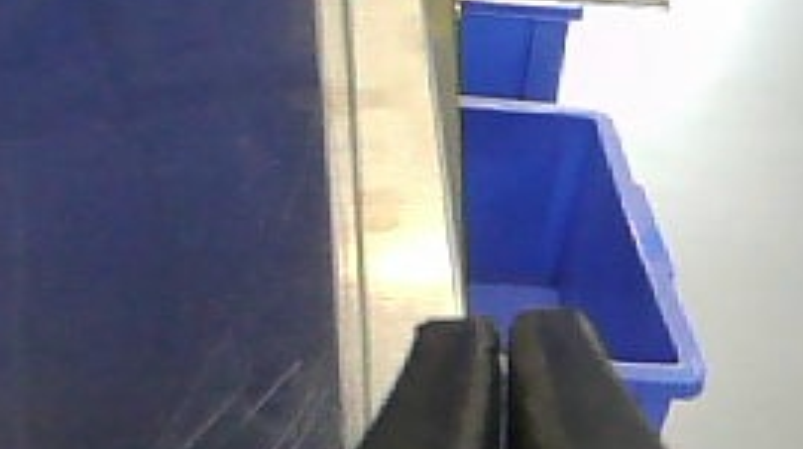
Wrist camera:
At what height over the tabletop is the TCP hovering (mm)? To bring its tips level with the tabletop, the hand must descend 150 mm.
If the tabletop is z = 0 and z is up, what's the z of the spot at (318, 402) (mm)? Measured up from the tabletop, the spot at (318, 402) is at 0 mm.
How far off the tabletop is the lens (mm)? The lens's height over the tabletop is 233 mm.
